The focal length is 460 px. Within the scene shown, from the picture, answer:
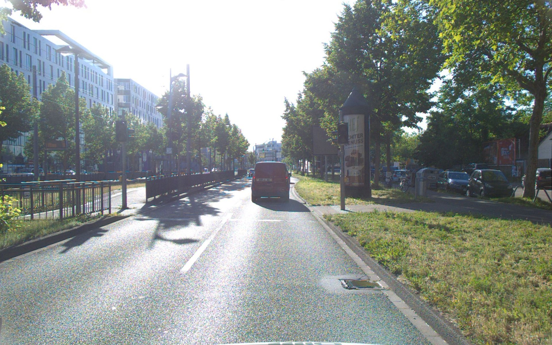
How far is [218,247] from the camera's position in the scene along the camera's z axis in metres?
9.42

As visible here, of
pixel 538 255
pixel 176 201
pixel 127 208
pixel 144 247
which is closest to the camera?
pixel 538 255

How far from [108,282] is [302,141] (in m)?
51.6

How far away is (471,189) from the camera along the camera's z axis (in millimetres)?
24638

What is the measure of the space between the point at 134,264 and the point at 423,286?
4700mm

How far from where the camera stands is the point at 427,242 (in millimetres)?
8796

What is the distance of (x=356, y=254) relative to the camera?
8930 millimetres

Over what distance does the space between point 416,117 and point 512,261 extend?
22017 mm

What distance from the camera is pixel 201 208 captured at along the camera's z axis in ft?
60.1

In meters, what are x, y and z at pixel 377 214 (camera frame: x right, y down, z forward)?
(2.99, 1.33, 14.28)

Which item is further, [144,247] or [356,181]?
[356,181]

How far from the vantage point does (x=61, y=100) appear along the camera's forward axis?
3793cm

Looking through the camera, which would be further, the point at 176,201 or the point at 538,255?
the point at 176,201

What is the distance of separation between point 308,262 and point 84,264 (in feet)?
12.4

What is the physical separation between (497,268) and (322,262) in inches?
111

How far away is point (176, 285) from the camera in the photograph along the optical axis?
20.9ft

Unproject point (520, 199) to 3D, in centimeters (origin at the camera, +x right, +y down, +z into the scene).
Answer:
(1011, 122, 1956)

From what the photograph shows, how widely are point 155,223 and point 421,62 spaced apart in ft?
39.1

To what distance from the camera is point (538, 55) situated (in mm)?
16536

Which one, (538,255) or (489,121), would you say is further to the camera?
(489,121)

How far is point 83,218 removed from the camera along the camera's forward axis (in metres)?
12.8

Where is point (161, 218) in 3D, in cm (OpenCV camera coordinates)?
(-379, 148, 1475)

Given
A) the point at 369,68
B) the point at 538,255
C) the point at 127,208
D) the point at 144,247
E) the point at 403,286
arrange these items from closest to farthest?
the point at 403,286 < the point at 538,255 < the point at 144,247 < the point at 127,208 < the point at 369,68
